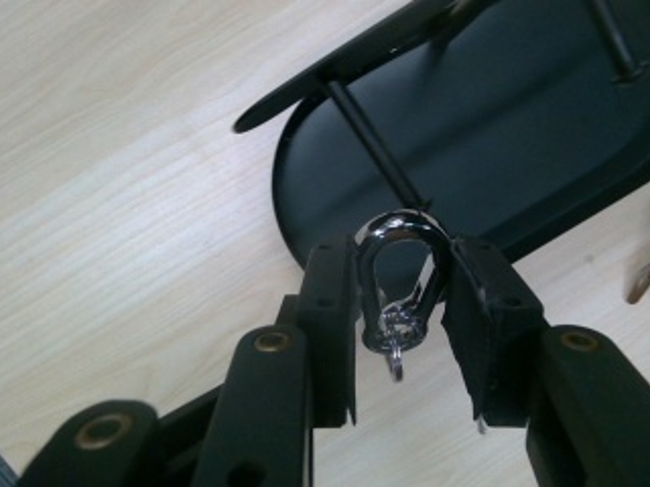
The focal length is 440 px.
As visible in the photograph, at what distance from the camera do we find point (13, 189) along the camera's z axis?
0.926 feet

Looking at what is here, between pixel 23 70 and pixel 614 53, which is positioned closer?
pixel 614 53

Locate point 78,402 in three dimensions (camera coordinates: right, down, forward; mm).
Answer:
(-161, 105, 300)

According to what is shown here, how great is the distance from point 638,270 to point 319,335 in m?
0.314

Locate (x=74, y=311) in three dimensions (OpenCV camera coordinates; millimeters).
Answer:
(-159, 43, 292)

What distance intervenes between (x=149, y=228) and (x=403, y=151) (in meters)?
0.169

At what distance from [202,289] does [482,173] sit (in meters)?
0.199

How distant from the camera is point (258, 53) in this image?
27.4 cm

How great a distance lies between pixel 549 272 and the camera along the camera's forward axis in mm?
293

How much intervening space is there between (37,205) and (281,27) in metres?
0.187

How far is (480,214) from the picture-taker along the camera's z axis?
0.942ft

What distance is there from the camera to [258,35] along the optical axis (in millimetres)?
273

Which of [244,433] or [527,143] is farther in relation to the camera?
[527,143]

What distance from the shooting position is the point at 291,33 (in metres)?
0.273

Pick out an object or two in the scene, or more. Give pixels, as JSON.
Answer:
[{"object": "silver metal clasp", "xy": [397, 291]}]

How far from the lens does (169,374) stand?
298 millimetres

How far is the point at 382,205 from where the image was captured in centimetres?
28.6

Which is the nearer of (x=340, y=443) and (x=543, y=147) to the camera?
(x=543, y=147)
